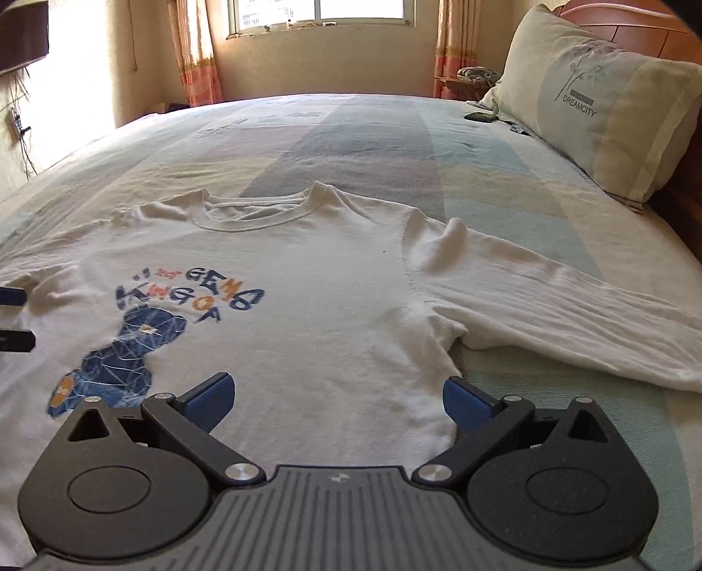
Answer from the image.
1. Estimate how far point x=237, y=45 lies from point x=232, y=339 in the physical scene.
267.2 cm
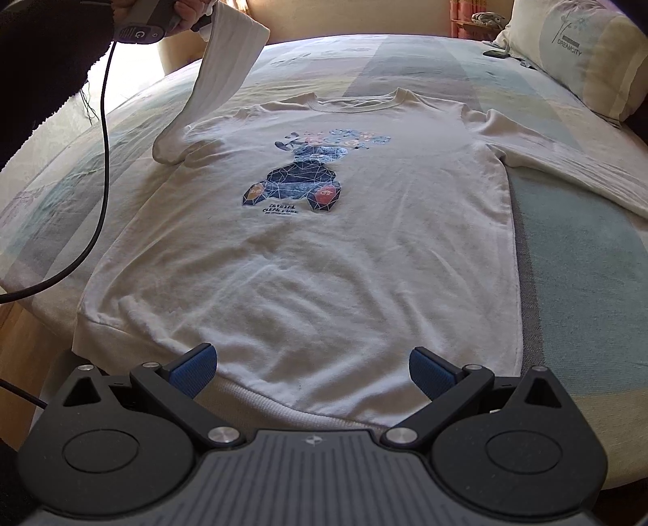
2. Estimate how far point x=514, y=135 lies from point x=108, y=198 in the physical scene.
61.9 cm
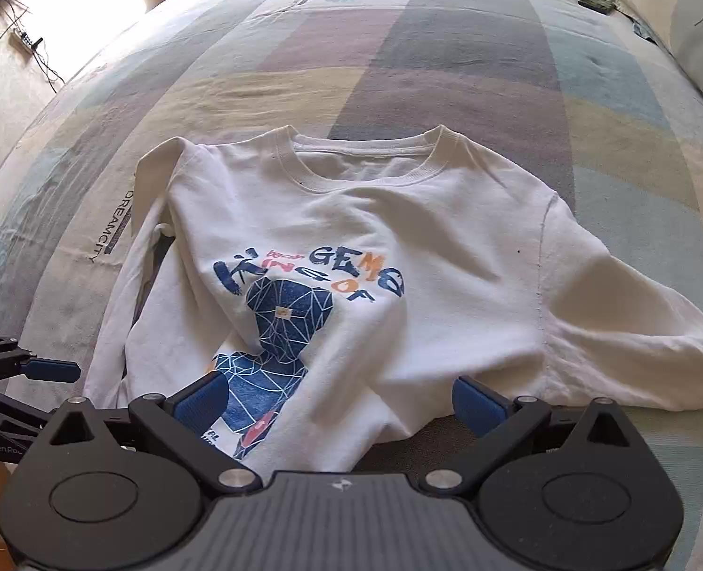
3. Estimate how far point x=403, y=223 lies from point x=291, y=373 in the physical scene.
14.0 cm
